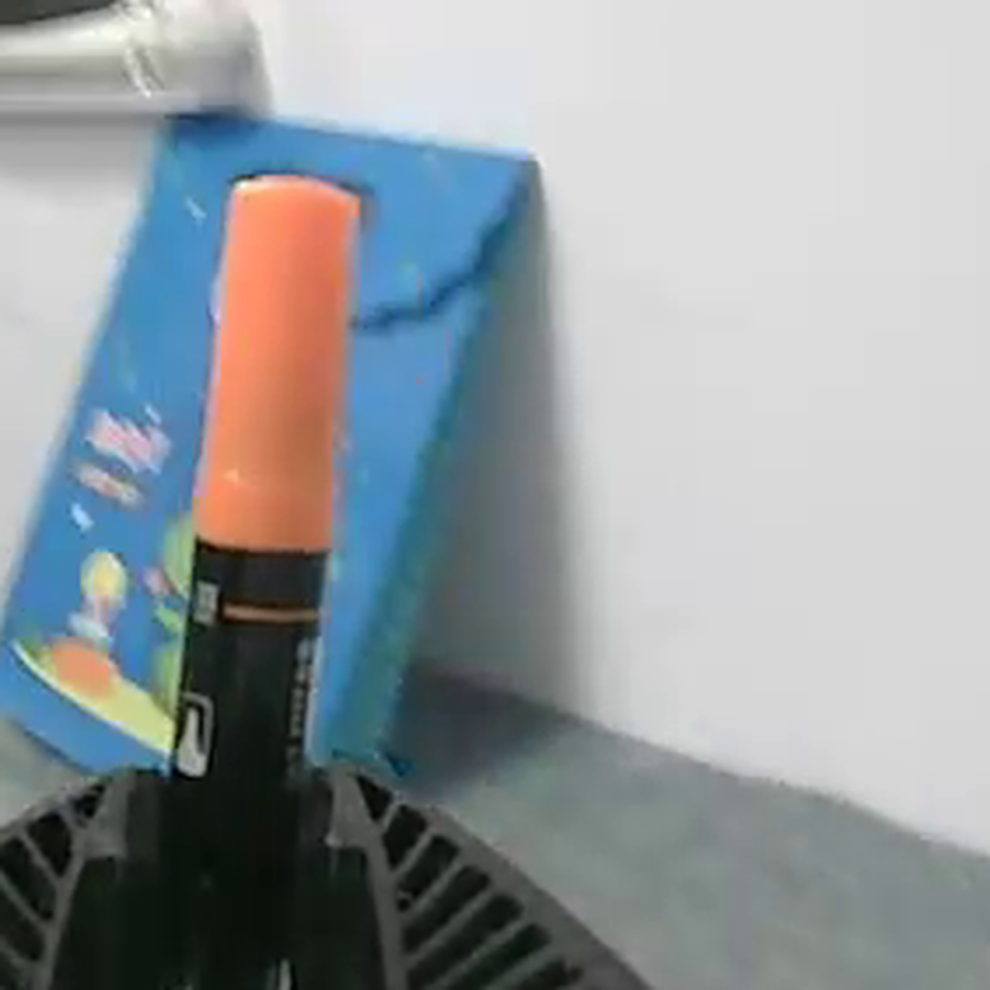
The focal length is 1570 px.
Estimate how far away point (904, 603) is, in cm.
49.7
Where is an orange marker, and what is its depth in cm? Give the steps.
Location: (267, 397)
Opposite edges: (172, 750), (305, 764)
Span in the image = √((305 - 172)² + (764 - 750)²) = 134 px
Actual span ≈ 1.1 cm
Distance = focal length · actual span / span in the image = 1570 · 1.1 / 134 = 12.9 cm
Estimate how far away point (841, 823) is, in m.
0.531
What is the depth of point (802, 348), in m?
0.494
